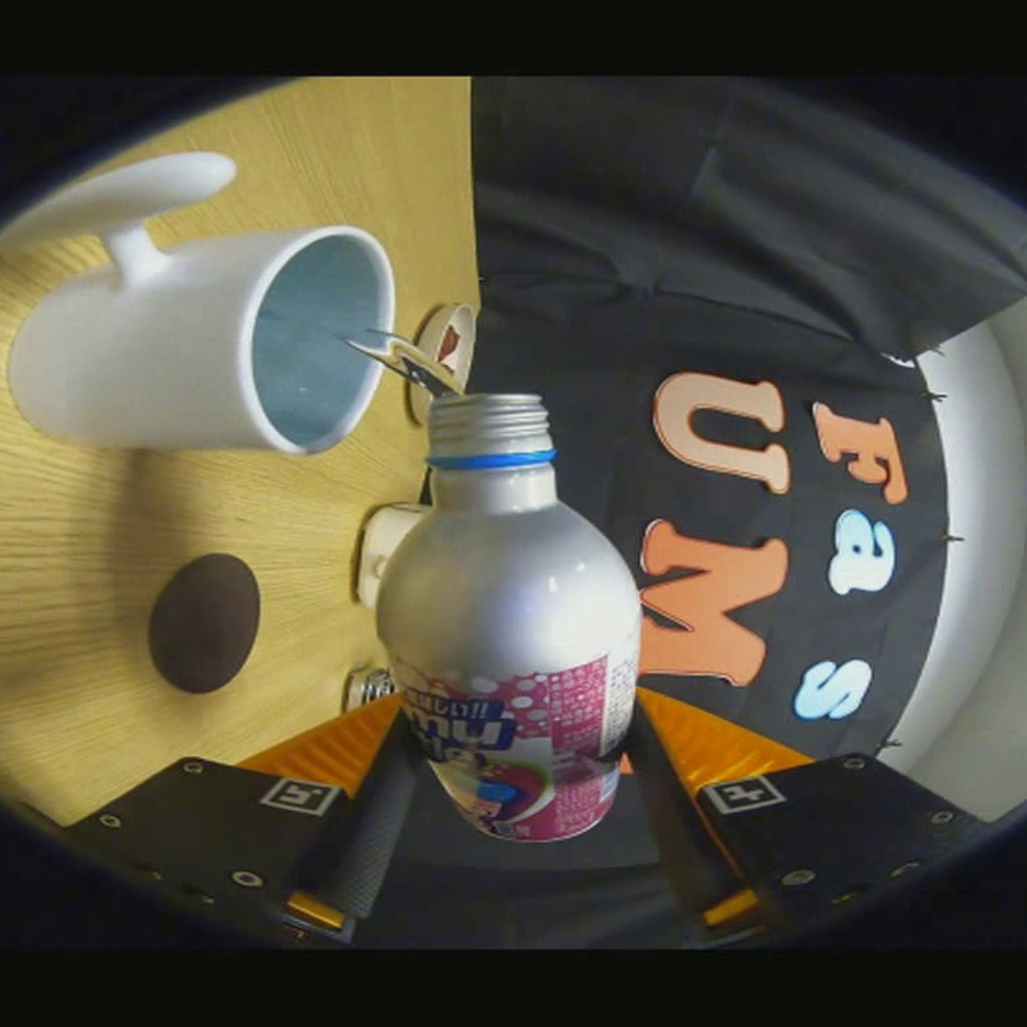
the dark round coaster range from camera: 20.6 centimetres
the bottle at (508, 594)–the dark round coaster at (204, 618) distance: 20.1 centimetres
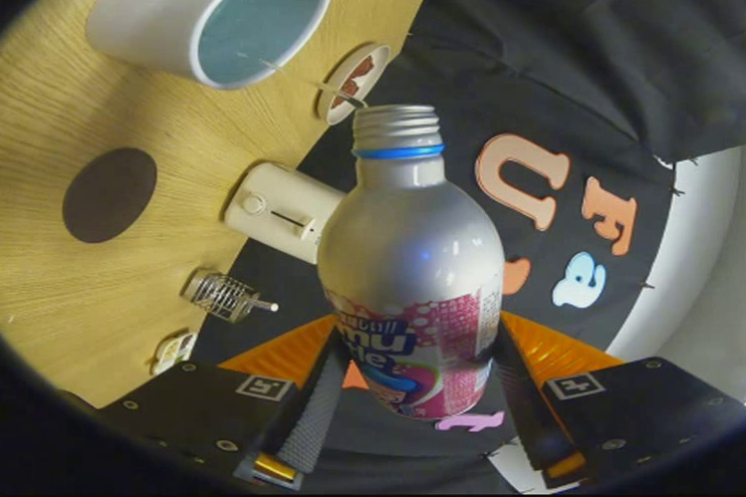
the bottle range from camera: 9.4 centimetres
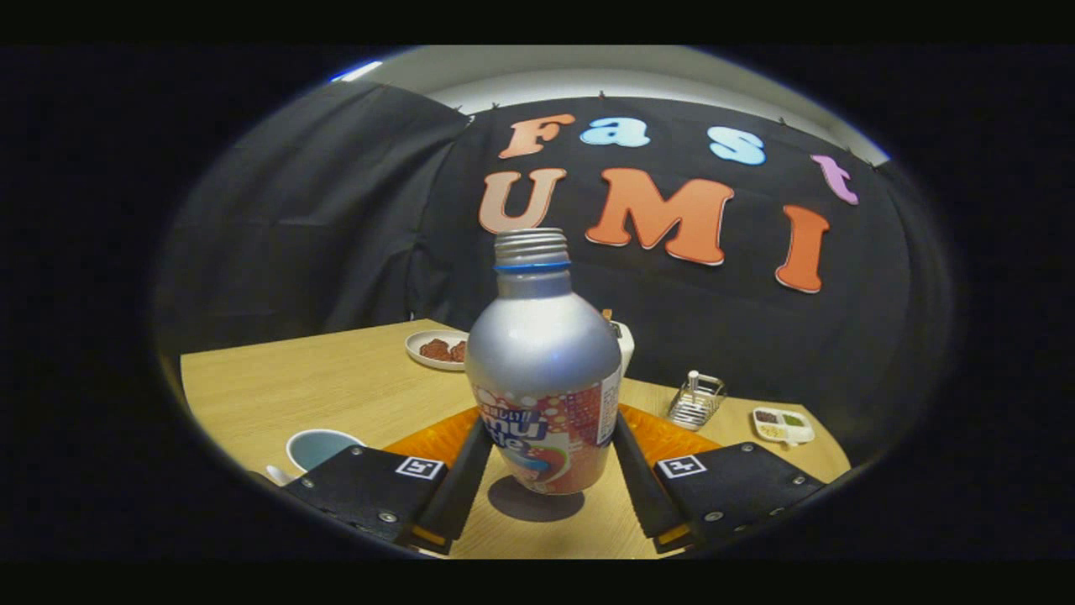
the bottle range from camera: 9.4 centimetres
